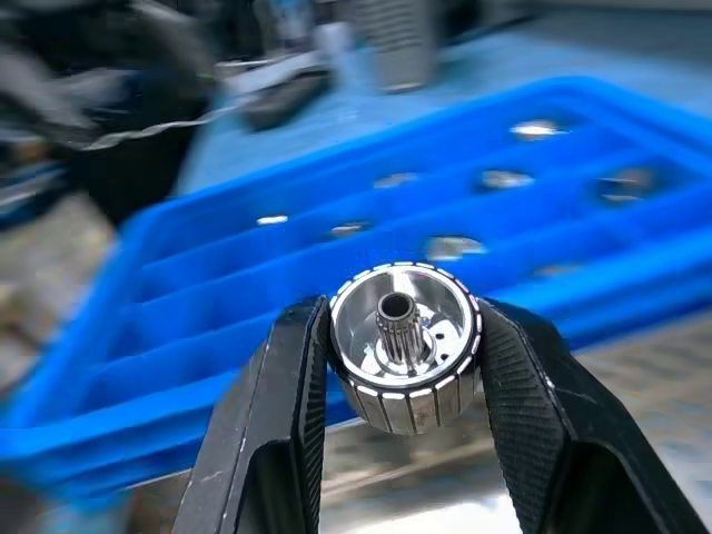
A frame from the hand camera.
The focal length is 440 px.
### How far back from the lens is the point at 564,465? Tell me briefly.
Roughly 6.1 cm from the viewpoint.

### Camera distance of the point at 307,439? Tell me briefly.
I'd say 6.5 cm.

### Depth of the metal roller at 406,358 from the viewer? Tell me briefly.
About 9.0 cm.

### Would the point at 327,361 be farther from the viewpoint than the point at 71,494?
No.

